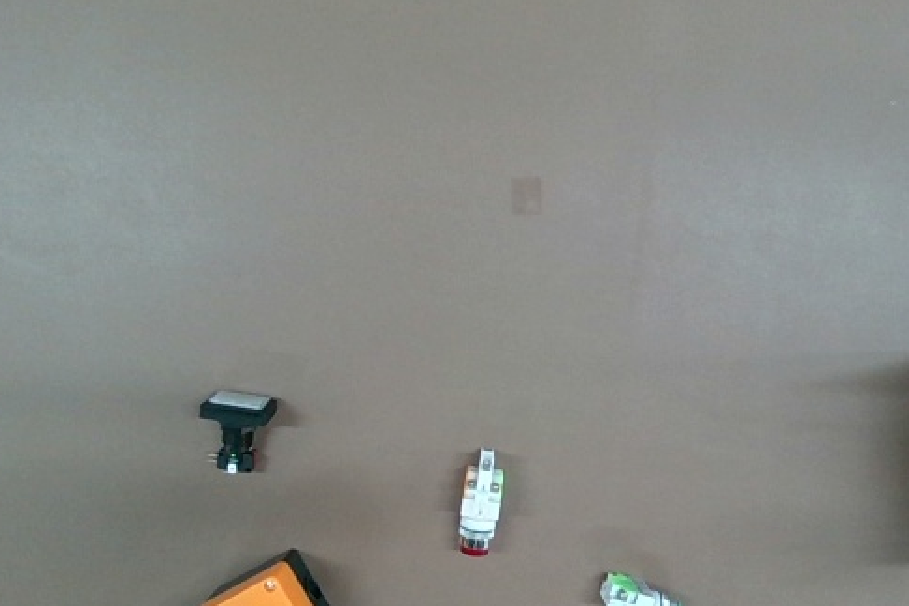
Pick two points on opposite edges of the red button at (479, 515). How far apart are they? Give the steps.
True size ~ 8.3 cm
Edges: (474, 554), (488, 450)
Size in the image = sqrt((488 - 474)**2 + (554 - 450)**2) = 105 px
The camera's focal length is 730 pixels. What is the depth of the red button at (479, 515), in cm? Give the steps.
Depth = focal length * true size / size in the image = 730 * 8.3 / 105 = 57.7 cm
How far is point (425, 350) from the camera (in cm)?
58.7
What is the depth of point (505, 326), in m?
0.588
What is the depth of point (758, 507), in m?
0.613
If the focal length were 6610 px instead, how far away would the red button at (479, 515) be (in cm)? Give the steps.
Depth = focal length * true size / size in the image = 6610 * 8.3 / 105 = 522.5 cm
